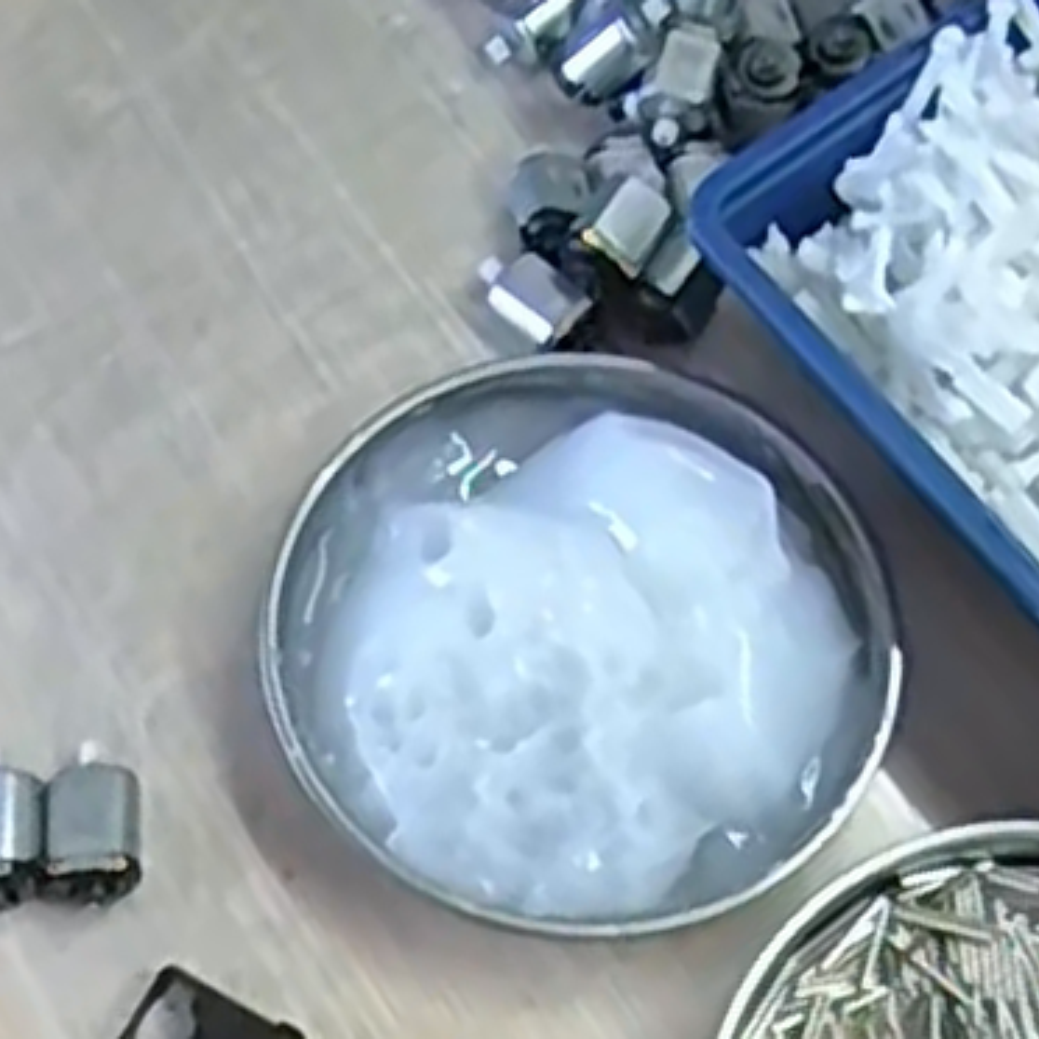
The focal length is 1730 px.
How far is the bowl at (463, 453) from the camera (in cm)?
37.4
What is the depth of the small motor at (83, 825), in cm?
36.5
